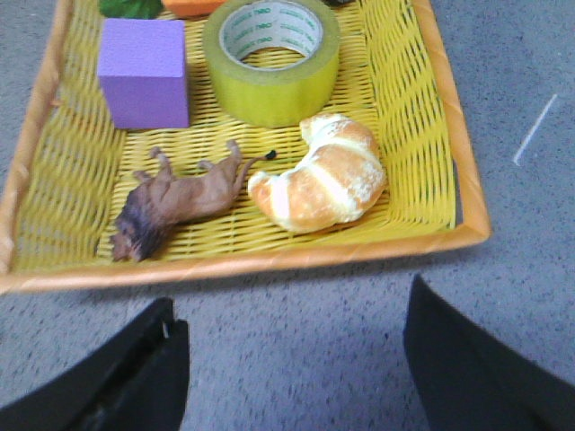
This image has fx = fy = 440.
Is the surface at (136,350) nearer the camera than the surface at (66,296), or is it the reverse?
The surface at (136,350)
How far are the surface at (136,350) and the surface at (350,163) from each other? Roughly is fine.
218 mm
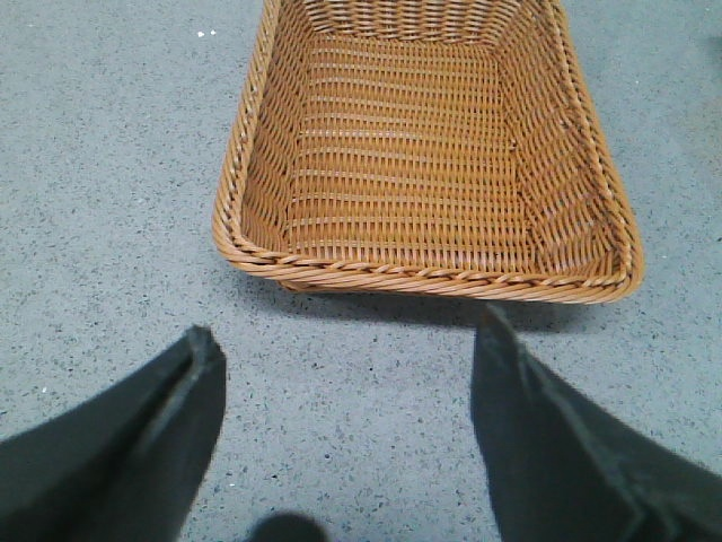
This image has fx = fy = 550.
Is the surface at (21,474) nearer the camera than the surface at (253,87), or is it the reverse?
The surface at (21,474)
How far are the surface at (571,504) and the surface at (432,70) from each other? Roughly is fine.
457 mm
